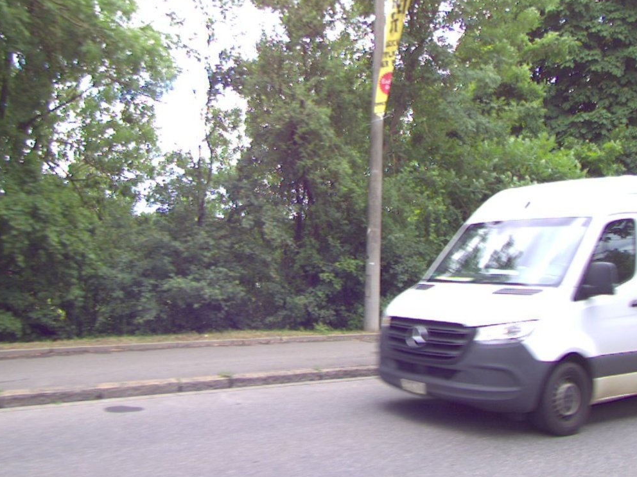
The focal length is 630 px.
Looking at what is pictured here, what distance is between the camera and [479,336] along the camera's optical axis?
6.85m

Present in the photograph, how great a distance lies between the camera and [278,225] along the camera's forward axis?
1197cm

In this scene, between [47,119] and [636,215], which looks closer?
[636,215]

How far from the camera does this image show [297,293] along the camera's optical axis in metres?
12.6

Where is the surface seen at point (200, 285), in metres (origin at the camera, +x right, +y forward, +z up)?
(-2.07, 10.86, -0.79)

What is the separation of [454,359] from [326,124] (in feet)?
21.0

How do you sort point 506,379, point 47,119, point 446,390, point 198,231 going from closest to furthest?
point 506,379
point 446,390
point 198,231
point 47,119

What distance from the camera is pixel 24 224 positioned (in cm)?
930

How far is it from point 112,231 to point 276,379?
694 cm

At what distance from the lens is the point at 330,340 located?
35.0ft

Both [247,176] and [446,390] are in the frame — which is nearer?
[446,390]

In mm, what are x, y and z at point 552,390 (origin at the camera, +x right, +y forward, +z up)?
(2231, 6350, -1420)

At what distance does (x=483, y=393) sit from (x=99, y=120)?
12949mm

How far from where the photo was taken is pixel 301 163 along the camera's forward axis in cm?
1234

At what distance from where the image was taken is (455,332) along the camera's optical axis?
7009mm

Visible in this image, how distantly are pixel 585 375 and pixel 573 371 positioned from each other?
5.7 inches

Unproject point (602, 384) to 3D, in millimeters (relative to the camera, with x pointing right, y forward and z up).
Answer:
(2802, 6645, -1420)

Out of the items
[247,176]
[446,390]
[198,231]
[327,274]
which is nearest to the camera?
[446,390]

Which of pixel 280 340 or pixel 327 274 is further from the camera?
pixel 327 274

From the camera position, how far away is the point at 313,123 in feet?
38.7

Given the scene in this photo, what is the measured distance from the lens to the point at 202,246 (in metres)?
11.4

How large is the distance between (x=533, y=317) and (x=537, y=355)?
1.17 ft

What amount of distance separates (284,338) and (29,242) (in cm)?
478
